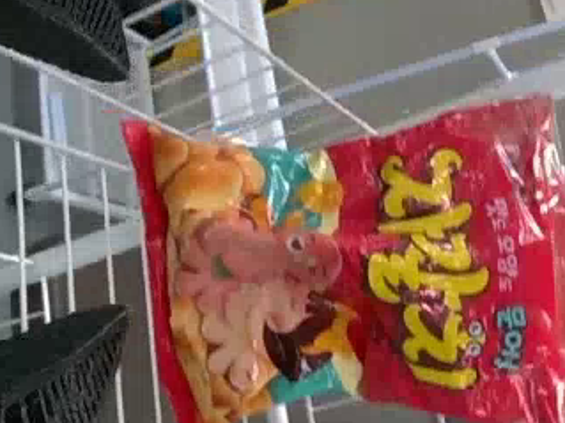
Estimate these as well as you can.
How far off is the point at 264,6 from the snack bag at 363,280?
a. 1633 mm b. 1061 mm

a

Distance from camera: which is greater, the point at 553,360 or the point at 133,9?
a. the point at 553,360 b. the point at 133,9

b

Tell me the distance from the camera to the point at 429,199.
a. 1081 mm b. 1982 mm c. 590 mm d. 322 mm

d

Checking: how far is the point at 188,356 from my camera right now?
a. 328 mm b. 170 mm c. 1232 mm d. 636 mm

a

How much greater is the camera distance to the point at 264,6 than to the point at 220,199?
a. 2227 mm b. 3311 mm c. 1498 mm d. 1008 mm

c

Along the viewing direction, how far away is the snack bag at 363,280?
a. 302 mm b. 951 mm c. 536 mm

a

